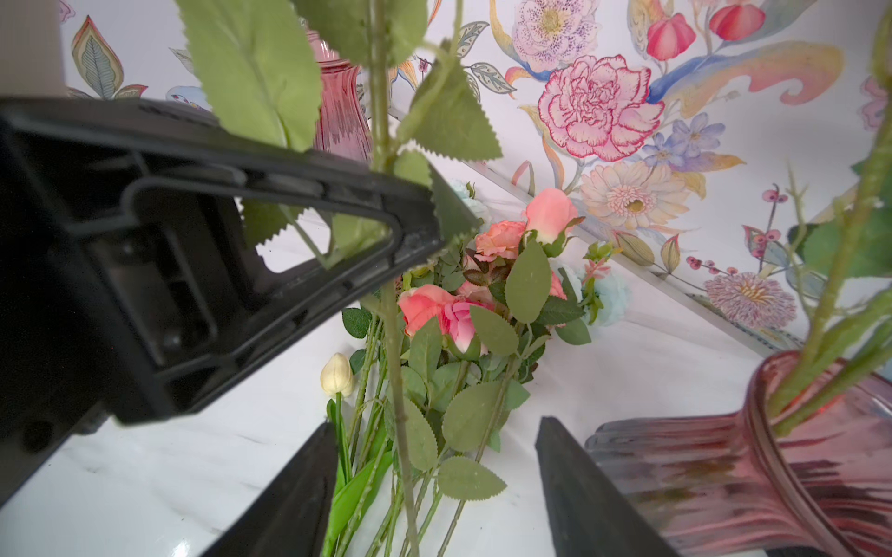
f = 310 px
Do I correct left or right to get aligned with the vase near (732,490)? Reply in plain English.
Looks like right.
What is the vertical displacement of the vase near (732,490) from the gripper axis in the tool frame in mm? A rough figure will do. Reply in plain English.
Shift 101 millimeters down to line up.
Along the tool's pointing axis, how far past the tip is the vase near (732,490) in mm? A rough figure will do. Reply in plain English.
Looks like 46 millimeters.
